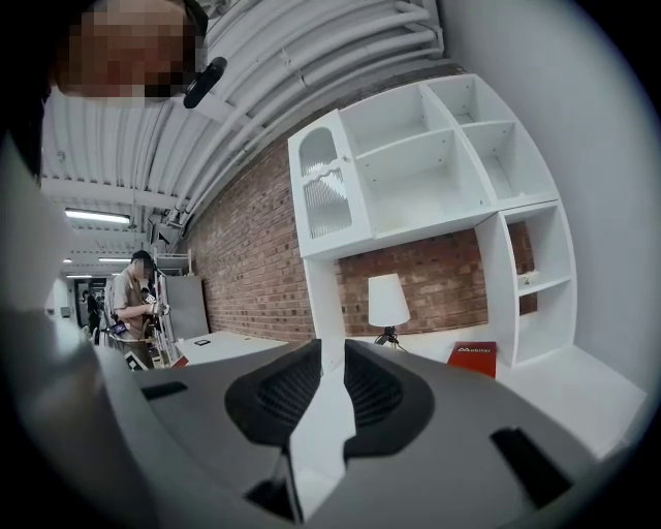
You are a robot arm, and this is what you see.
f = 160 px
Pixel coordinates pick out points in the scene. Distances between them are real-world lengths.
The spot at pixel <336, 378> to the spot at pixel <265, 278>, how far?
Approximately 0.95 m.

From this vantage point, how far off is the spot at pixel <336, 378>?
0.55 m.

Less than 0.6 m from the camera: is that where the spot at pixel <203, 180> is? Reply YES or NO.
NO

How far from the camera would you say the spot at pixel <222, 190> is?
The depth is 1.77 m.

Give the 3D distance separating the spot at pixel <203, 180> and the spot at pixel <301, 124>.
I get 1.38 m.

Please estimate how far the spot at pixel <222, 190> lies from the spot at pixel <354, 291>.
Just about 2.19 m.

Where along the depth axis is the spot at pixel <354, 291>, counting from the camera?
About 0.87 m from the camera.

